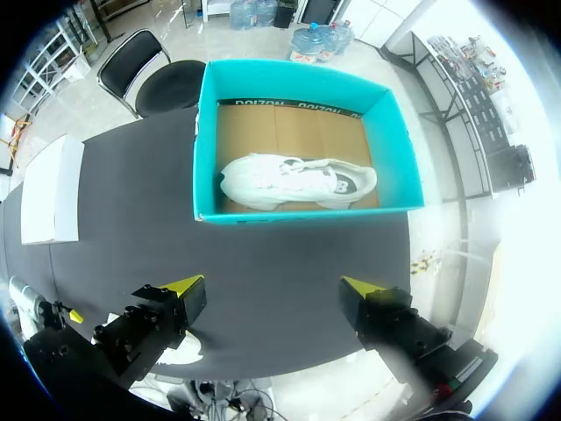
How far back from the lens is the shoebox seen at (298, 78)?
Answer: approximately 30.3 cm
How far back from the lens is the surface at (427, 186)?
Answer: approximately 146.8 cm
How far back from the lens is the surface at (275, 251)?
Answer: approximately 38.0 cm
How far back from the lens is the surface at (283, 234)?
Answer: approximately 38.6 cm
